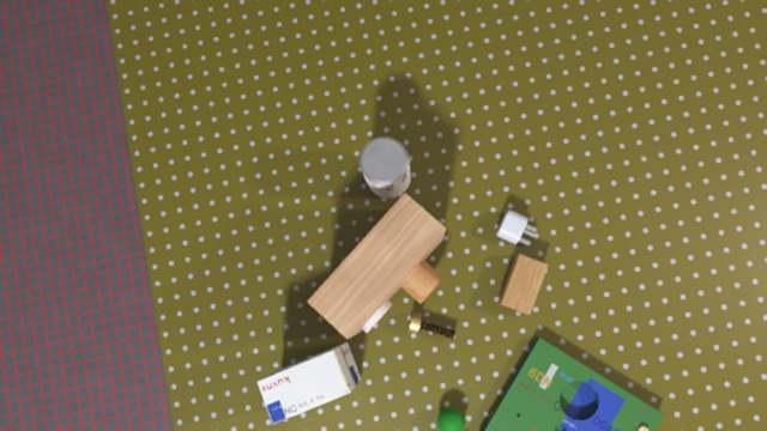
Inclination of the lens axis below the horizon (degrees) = 82
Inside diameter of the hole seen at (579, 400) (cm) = 5.4
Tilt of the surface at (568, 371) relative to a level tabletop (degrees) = 0
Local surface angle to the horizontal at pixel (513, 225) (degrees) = 0
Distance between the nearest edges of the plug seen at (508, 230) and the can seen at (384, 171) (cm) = 14.9
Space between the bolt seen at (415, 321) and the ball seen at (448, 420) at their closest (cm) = 9.2
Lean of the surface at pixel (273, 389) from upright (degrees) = 90
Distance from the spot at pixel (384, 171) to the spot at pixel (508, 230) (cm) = 20.7
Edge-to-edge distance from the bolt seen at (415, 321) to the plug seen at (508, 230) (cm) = 15.0
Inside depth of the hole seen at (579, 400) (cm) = 2.0
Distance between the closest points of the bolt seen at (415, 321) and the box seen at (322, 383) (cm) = 9.0
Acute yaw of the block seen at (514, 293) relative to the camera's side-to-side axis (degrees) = 68
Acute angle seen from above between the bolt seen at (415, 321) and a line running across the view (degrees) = 17
